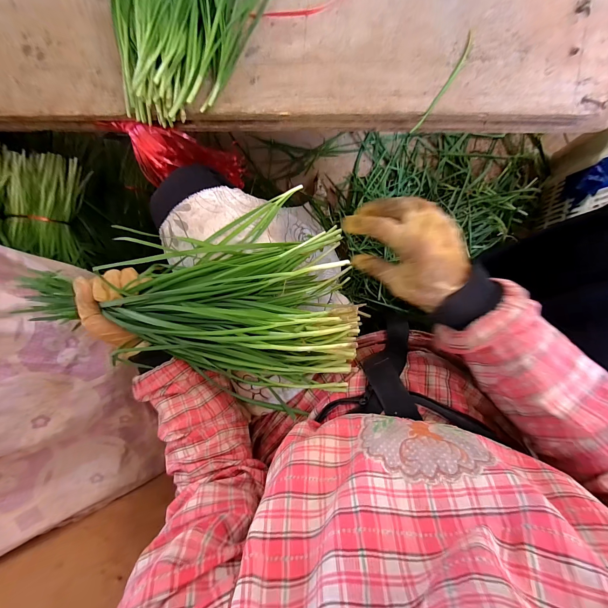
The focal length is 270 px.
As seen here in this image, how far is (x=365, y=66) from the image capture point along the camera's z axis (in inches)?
11.91

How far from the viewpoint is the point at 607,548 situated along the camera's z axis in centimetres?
16.5

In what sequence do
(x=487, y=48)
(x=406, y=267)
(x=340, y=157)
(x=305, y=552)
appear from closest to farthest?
(x=305, y=552)
(x=406, y=267)
(x=487, y=48)
(x=340, y=157)

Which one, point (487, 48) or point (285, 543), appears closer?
point (285, 543)

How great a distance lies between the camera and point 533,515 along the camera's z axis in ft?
0.56

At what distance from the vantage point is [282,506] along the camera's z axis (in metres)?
0.20

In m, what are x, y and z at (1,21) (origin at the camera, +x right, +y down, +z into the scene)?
(-0.395, -0.368, 0.357)

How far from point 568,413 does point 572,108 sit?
29.9 centimetres

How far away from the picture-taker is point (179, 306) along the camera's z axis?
0.29 meters

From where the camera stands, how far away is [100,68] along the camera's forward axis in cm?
34.6

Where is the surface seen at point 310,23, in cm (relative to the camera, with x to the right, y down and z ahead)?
(0.7, -31.6, 30.8)

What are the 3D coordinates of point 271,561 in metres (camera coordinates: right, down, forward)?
(-0.021, 0.167, 0.178)

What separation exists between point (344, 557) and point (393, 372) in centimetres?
17.5

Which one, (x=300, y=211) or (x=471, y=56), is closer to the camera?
(x=471, y=56)

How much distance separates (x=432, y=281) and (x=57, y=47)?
54.0 cm

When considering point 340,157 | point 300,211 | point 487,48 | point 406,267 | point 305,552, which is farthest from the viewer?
point 340,157

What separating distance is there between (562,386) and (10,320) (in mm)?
674

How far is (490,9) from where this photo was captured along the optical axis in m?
0.28

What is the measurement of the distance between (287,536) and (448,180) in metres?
0.74

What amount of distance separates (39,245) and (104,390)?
0.28m

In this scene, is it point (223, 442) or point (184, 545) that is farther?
point (223, 442)

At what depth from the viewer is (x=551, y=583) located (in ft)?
0.48

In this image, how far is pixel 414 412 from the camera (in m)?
0.29
